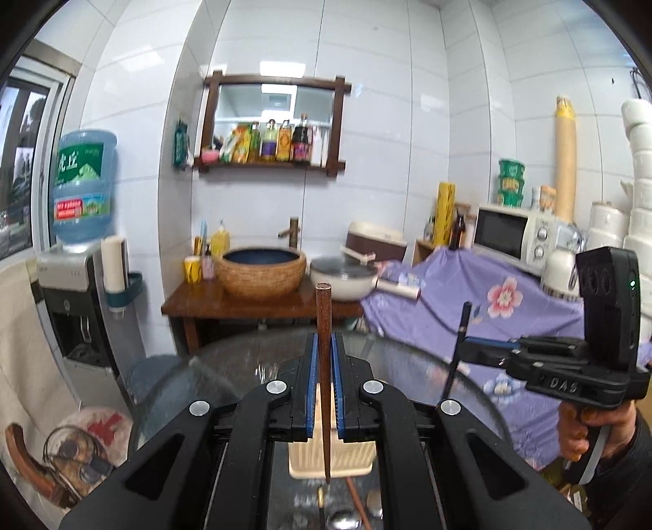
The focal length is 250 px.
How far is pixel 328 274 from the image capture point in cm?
95.7

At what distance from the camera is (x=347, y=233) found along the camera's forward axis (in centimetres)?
136.1

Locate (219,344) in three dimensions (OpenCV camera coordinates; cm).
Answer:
(-30.1, 19.9, 64.3)

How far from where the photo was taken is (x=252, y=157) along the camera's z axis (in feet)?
3.52

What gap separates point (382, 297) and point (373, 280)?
0.08m

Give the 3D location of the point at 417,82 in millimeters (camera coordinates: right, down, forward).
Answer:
(572, -1197, 1148)

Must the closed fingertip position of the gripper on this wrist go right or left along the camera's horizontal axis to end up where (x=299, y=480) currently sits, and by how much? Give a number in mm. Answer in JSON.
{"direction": "left", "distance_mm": 41}

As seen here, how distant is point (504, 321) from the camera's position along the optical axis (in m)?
0.73

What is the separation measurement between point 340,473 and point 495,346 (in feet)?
1.06

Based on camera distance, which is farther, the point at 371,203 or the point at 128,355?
the point at 371,203

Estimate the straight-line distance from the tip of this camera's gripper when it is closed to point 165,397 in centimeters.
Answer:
50.2

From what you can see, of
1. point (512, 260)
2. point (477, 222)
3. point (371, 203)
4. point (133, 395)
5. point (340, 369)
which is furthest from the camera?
point (371, 203)

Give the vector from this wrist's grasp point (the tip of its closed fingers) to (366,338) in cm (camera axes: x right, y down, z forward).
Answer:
(12.6, 16.5, 61.8)

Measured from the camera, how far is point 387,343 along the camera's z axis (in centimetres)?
72.3

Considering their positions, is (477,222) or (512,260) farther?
(477,222)

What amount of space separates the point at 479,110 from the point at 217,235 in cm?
160.0

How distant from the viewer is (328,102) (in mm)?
1120

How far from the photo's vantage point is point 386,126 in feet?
3.99

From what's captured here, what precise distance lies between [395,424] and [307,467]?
345 millimetres

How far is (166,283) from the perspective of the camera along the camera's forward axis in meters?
0.87

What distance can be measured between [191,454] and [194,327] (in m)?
0.97

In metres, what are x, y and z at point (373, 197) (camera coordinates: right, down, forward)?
(0.263, -0.425, 1.332)

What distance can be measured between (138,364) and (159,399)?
603 millimetres

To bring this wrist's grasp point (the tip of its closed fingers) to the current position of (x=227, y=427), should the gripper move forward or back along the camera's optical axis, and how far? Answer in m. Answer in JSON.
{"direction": "back", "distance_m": 0.066}

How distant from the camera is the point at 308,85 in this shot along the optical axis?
1.04 metres

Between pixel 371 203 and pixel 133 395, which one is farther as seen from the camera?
pixel 371 203

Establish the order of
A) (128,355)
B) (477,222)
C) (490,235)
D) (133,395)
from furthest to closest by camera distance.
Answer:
(477,222) > (490,235) > (128,355) > (133,395)
